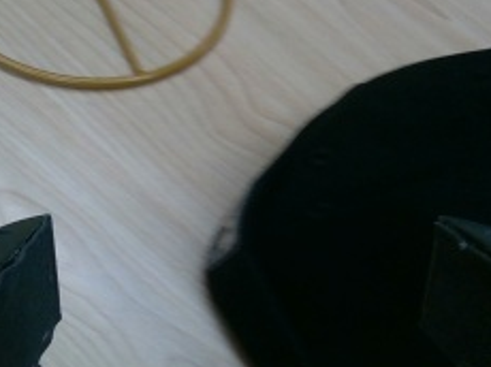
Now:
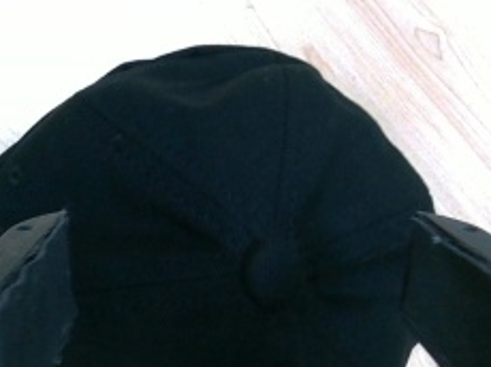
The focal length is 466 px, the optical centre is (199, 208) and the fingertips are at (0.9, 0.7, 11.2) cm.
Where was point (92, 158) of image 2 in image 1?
[465, 89]
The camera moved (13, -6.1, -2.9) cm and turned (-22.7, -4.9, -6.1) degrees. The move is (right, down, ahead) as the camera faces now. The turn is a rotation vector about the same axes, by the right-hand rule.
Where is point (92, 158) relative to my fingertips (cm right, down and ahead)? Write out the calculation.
Same point in image 1: (465, 89)
Lens distortion: small
Without the rotation = (465, 89) rotated by (22.7, 4.9, 6.1) degrees = (610, -116)
Disparity in x = 610 − 92 = 518 px
Pixels from centre = 610 − 199 = 411 px
Depth = (focal length × move right − pixels from centre × move ahead) ÷ disparity = (466 × 13 − 411 × (-2.9)) ÷ 518 = (6058 − (-1191.9)) ÷ 518 = 7249.9 ÷ 518 = 14.0 cm
Right of the camera = (x − centre x) × depth ÷ focal length = (92 − 199) × 14.0 ÷ 466 = -3.2 cm
Down from the camera = (y − centre y) × depth ÷ focal length = (158 − 208) × 14.0 ÷ 466 = -1.5 cm
From the fingertips = (right, down, depth) − fingertips = (-3.2, -1.5, 14.0) − (0.9, 0.7, 11.2) = (-4.1, -2.2, 2.8) cm
Between the fingers? no
